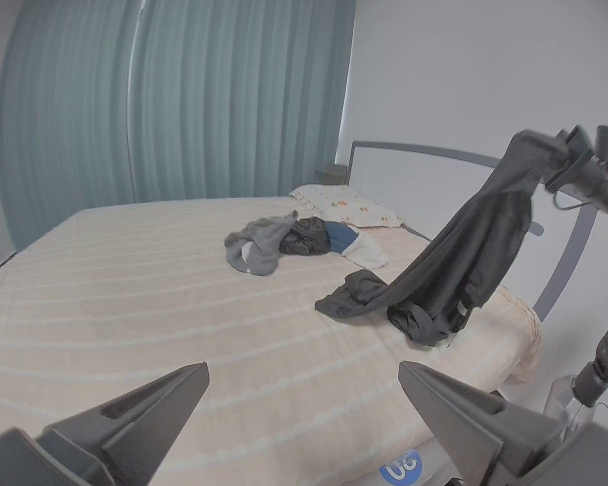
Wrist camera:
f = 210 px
Question: depth of the surface at x=222, y=339
Answer: 34.0 centimetres

Question: Is the separation between the surface at x=319, y=97 and the camera under 400 centimetres? Reply YES or NO.
Answer: YES

Question: Which lies at a shorter distance from the camera: the surface at x=366, y=105 or the surface at x=203, y=342?
Answer: the surface at x=203, y=342

Question: From this vantage point, how far off is the surface at x=178, y=97?
Answer: 119.3 centimetres

Question: How far are the surface at x=241, y=246 and the surface at x=222, y=339 from each other?
Answer: 32.1 centimetres

Question: how far apart the surface at x=178, y=97 and the surface at x=319, y=97
Answer: 108.4 centimetres

Question: What's the as-the-crow-flies distance from the surface at x=203, y=342 to the surface at x=366, y=105?
Answer: 165.9 centimetres

Question: depth from camera for the surface at x=429, y=94
Answer: 82.7 centimetres

